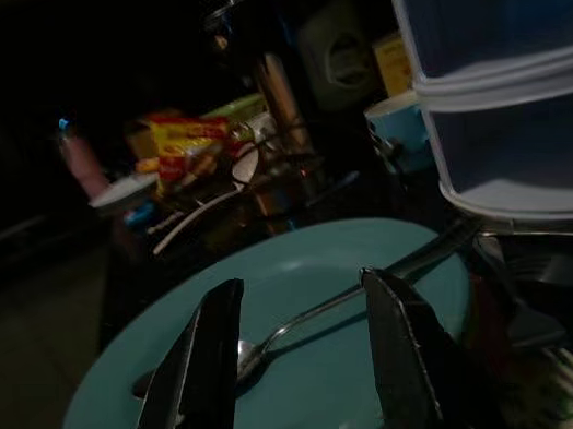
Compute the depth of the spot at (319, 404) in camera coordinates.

17.3cm

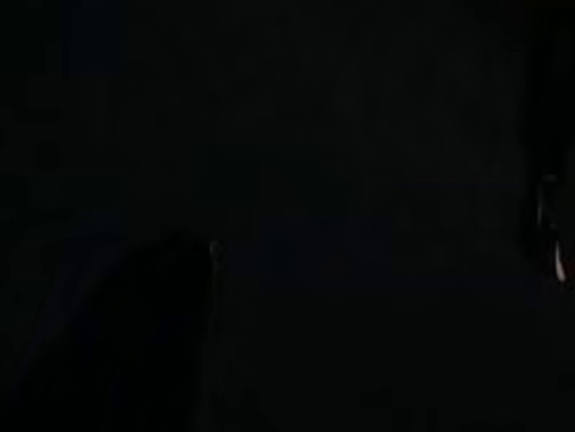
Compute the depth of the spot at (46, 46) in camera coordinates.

70.3cm

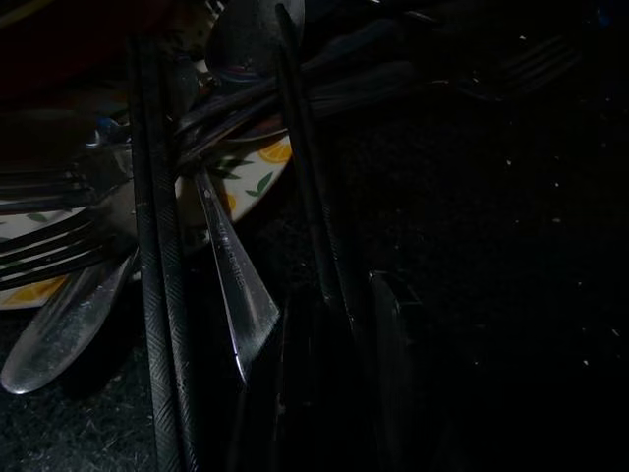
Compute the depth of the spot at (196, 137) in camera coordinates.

14.0cm

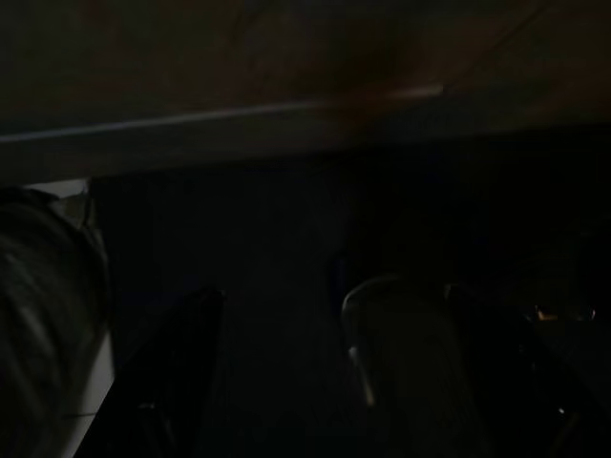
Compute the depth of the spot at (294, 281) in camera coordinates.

68.9cm

